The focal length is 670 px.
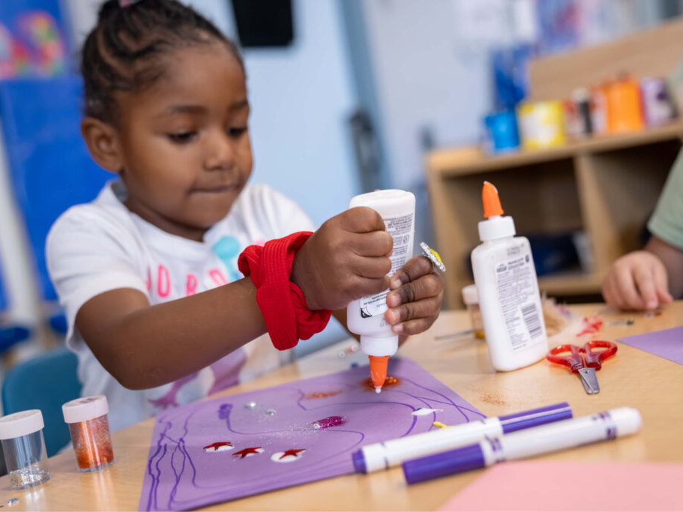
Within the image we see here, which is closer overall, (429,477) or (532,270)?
(429,477)

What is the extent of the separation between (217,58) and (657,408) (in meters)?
0.67

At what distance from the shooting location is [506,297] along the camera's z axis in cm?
62

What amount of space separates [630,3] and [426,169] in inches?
55.6

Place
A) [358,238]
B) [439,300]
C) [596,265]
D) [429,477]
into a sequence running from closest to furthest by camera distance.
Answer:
[429,477] < [358,238] < [439,300] < [596,265]

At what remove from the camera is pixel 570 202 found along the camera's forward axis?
1939mm

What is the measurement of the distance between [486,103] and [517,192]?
1091 millimetres

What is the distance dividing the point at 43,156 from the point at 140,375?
6.45ft

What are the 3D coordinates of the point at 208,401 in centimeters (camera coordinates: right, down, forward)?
(-15, 16, 74)

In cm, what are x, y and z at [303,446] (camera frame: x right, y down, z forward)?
(-3, 15, 53)

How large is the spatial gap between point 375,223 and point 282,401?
25 centimetres

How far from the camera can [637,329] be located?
0.72 meters

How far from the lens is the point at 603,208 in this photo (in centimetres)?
159

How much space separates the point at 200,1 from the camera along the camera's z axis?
2684 mm

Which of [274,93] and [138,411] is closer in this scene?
[138,411]

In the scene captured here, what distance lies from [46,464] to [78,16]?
94.8 inches

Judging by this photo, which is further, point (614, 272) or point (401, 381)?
point (614, 272)

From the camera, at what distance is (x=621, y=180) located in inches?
64.2

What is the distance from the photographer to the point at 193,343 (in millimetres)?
629

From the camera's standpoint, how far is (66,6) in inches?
101

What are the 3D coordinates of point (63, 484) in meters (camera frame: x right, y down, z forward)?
(-0.23, 0.19, 0.56)

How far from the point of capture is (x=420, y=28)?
9.58ft

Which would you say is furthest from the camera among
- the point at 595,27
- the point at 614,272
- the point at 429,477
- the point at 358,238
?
the point at 595,27
